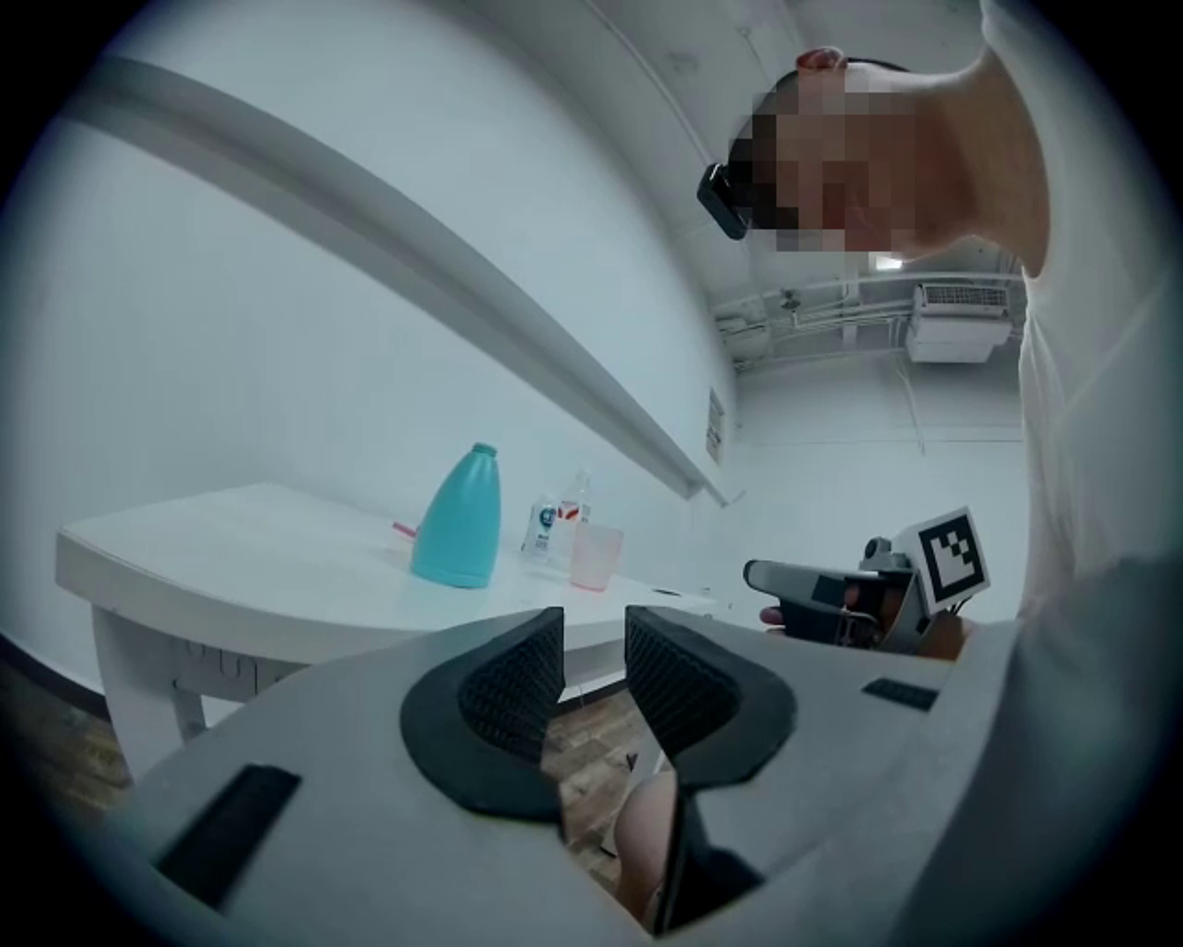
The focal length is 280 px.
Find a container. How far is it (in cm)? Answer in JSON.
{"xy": [459, 518], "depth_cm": 23.9}
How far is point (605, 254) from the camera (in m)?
1.050
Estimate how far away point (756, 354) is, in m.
2.549
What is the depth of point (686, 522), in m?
2.017
